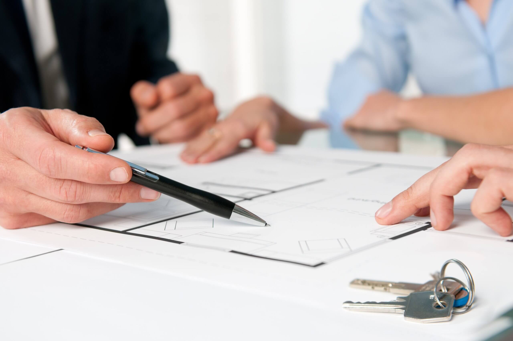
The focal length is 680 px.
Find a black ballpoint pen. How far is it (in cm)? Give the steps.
Location: (190, 194)
Edge pixels: (76, 146), (269, 225)
Size in pixels = √((269 − 76)² + (225 − 146)²) = 209 px
Actual size ≈ 13.5 cm
Depth = focal length × actual size / size in pixels = 680 × 13.5 / 209 = 43.9 cm
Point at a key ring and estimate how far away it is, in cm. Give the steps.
Location: (466, 287)
Edge pixels: (447, 260), (467, 311)
Size in pixels = √((467 − 447)² + (311 − 260)²) = 55 px
Actual size ≈ 2.6 cm
Depth = focal length × actual size / size in pixels = 680 × 2.6 / 55 = 32.1 cm
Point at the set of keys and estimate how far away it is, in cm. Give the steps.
Location: (421, 296)
Edge pixels: (343, 303), (473, 293)
Size in pixels = √((473 − 343)² + (303 − 293)²) = 130 px
Actual size ≈ 6.3 cm
Depth = focal length × actual size / size in pixels = 680 × 6.3 / 130 = 33.0 cm
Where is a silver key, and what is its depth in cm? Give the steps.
Location: (411, 306)
Edge pixels: (342, 305), (452, 307)
Size in pixels = √((452 − 342)² + (307 − 305)²) = 110 px
Actual size ≈ 5.3 cm
Depth = focal length × actual size / size in pixels = 680 × 5.3 / 110 = 32.8 cm
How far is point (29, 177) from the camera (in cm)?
45.5
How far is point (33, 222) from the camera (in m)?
0.48
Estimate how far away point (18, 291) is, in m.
0.37
